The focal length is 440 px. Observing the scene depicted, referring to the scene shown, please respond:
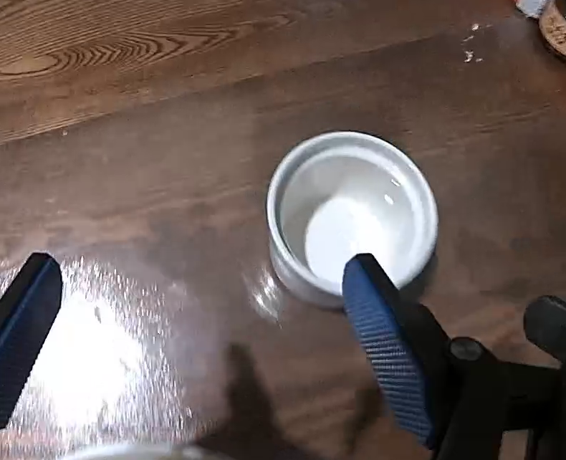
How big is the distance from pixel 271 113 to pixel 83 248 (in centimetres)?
15.4

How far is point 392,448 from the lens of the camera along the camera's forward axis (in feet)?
0.735

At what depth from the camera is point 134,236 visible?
0.254m

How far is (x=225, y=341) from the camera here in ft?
0.780

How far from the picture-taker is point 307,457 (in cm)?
21.9

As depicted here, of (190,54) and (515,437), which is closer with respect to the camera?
(515,437)

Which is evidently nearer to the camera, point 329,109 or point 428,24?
point 329,109

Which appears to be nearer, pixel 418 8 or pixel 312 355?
pixel 312 355

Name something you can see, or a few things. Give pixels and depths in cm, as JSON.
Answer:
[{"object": "round wooden bench", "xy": [77, 49], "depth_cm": 30.3}]

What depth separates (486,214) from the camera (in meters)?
0.284

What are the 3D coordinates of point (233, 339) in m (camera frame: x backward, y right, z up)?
(-0.239, -0.025, -0.062)

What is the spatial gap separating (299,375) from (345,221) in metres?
0.090

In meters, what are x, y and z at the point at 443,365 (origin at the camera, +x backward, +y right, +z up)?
(-0.083, 0.033, -0.028)

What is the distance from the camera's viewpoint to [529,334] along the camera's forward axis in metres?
0.143

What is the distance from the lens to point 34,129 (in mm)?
272

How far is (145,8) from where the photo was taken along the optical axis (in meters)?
0.325

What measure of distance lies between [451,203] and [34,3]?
39.4cm

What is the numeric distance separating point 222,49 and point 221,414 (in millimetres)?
256
